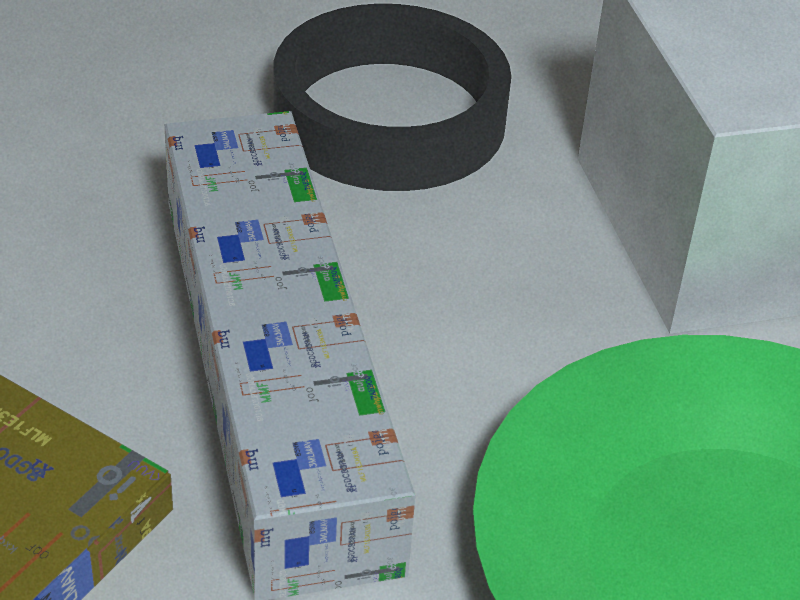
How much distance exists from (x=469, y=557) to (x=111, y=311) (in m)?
0.158

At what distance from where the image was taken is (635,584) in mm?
480

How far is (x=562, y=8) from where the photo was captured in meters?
0.717

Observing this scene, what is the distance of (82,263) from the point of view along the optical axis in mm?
577

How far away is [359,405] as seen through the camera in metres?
0.480

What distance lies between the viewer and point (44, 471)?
1.582 feet

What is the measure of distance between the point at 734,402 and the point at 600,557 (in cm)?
7.7

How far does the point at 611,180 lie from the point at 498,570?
192 mm

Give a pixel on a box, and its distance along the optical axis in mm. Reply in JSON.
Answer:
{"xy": [285, 362], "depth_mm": 491}

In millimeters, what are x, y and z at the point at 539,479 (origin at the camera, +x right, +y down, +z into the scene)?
(43, 55, 496)

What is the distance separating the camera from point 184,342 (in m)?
0.550

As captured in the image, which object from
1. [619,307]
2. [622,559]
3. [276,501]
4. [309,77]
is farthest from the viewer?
[309,77]

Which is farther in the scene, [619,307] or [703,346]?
[619,307]

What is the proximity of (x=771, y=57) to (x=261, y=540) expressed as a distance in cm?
23.7

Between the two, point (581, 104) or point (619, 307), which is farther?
point (581, 104)

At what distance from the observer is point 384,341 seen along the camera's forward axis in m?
0.556

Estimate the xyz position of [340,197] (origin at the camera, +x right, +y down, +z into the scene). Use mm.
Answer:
(-22, -39, 612)

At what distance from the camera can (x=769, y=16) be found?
0.559m
